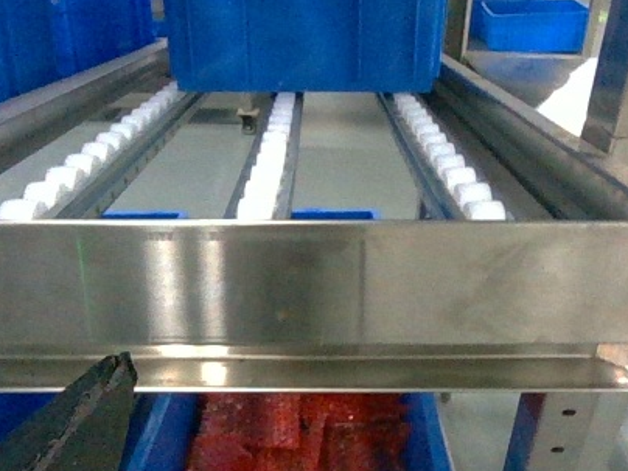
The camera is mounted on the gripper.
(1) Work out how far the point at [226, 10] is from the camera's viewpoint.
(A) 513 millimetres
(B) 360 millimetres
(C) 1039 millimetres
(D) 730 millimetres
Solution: (D) 730 millimetres
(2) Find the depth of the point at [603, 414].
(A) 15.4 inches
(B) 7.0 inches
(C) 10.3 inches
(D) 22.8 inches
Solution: (D) 22.8 inches
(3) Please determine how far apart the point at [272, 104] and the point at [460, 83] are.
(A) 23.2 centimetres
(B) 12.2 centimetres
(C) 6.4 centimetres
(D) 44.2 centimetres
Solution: (A) 23.2 centimetres
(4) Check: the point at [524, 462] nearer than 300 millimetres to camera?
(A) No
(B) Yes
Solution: (A) No
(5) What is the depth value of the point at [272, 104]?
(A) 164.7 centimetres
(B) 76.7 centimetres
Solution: (B) 76.7 centimetres
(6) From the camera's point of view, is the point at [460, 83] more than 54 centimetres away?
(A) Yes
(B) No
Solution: (A) Yes
